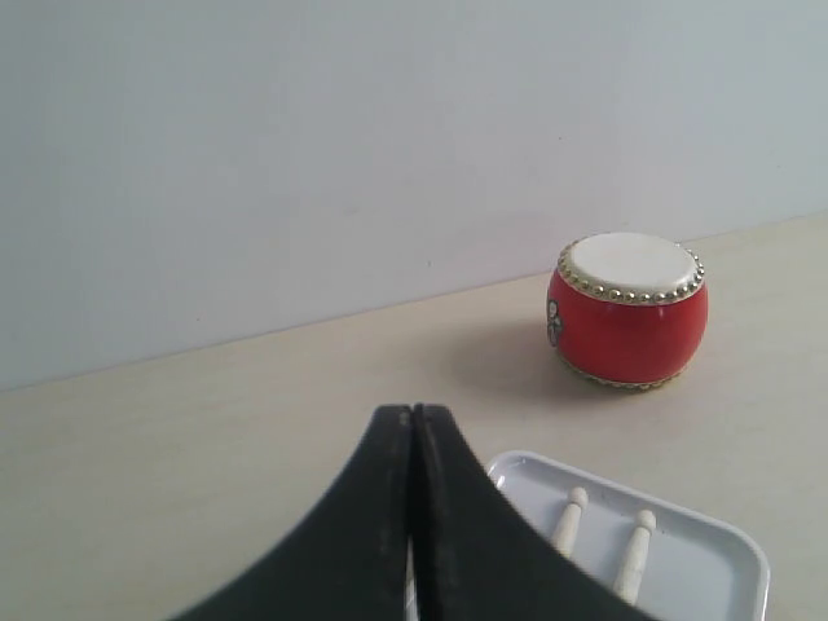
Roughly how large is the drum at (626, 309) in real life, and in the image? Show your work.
Real size ≈ 14.4 cm
Edges: (626, 233), (626, 386)
Apparent size = 386 − 233 = 153 px
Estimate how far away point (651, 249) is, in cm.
58.7
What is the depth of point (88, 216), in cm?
57.9
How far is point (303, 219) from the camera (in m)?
0.644
